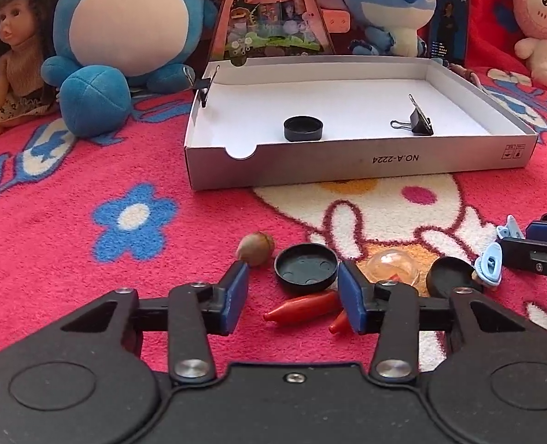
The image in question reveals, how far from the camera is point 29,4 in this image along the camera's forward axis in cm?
29.1

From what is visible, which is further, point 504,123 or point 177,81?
point 177,81

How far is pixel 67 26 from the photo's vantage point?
0.987ft

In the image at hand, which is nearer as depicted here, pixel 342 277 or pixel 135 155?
pixel 342 277

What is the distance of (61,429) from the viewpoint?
0.041 m

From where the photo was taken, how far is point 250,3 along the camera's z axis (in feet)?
1.288

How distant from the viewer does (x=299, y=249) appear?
0.186 m

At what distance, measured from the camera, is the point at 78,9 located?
0.290 metres

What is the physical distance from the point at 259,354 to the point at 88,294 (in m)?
0.103

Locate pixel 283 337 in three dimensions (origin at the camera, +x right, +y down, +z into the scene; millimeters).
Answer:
(4, 55, 158)

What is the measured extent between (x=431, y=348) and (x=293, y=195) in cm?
13.6

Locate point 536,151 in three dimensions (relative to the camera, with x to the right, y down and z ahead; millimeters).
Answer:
(282, -69, 284)

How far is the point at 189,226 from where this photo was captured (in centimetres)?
21.7

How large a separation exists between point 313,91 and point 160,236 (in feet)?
0.874

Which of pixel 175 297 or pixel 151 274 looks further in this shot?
pixel 151 274

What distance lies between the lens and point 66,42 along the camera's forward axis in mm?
312

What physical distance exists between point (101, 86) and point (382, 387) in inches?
13.38

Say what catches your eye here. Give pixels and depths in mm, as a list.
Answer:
- nut (254,247): 185 mm
- white cardboard box (450,161): 244 mm
- black cap (303,127): 296 mm
- black binder clip (418,121): 293 mm
- black lid (305,268): 176 mm
- doll (13,52): 329 mm
